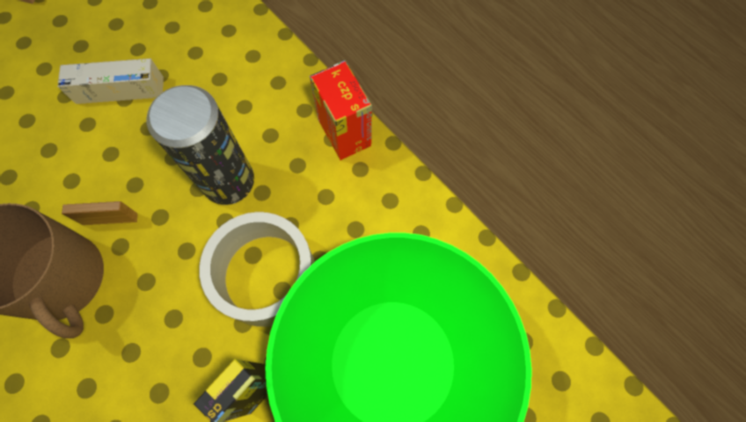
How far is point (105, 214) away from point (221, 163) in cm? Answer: 14
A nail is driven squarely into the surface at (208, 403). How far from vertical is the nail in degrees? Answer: 0
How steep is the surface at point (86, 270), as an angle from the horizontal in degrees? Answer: 88
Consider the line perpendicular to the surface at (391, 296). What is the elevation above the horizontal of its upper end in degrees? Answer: 28
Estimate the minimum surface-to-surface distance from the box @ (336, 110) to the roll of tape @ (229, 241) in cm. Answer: 9
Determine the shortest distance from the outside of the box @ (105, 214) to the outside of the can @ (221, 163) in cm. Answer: 6
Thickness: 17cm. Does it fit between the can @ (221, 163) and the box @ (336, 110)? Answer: no
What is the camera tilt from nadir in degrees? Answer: 19
